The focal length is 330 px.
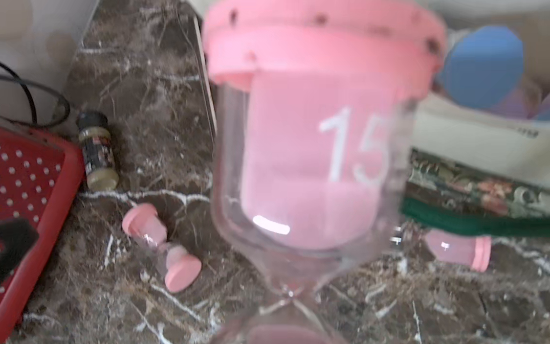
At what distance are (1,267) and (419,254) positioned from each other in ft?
1.039

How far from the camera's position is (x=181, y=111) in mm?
460

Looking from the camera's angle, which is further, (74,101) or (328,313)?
(74,101)

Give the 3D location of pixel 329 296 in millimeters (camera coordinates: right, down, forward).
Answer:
(55, 117, 325)

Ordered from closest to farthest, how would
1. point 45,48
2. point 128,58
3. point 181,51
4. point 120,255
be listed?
1. point 120,255
2. point 181,51
3. point 128,58
4. point 45,48

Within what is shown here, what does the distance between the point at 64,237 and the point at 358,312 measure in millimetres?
421

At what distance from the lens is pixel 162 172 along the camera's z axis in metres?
0.443

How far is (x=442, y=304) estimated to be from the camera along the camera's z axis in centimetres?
29.1

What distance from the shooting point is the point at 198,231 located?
1.312 feet

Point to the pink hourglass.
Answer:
(316, 129)

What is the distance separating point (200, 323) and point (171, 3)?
1.455ft

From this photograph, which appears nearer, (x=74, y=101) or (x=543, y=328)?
(x=543, y=328)

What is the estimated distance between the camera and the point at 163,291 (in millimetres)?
392

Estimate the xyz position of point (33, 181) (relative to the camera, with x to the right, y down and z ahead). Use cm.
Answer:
(-31.4, 1.3, 42.1)

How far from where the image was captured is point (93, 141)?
1.488 ft

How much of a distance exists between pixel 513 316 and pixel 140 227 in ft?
1.266

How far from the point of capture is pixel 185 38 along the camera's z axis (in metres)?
0.496

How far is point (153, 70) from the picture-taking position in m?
0.500
